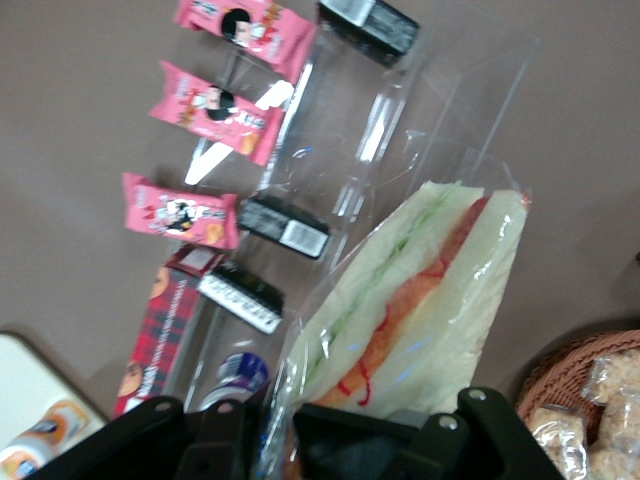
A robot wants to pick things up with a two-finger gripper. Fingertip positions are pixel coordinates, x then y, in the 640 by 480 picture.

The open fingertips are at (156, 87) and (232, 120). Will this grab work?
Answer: No

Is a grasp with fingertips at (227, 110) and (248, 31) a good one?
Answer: No

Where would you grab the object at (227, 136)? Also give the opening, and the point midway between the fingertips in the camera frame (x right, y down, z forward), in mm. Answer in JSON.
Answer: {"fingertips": [[210, 148], [232, 81]], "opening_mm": 70, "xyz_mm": [-104, -126, 389]}

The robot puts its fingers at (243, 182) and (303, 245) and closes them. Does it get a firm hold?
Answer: No

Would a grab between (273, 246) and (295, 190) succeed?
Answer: Yes

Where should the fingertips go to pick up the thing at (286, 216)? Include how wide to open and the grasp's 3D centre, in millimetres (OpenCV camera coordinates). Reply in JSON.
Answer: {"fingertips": [[276, 247], [301, 193]], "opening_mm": 52, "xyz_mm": [-31, -17, 337]}

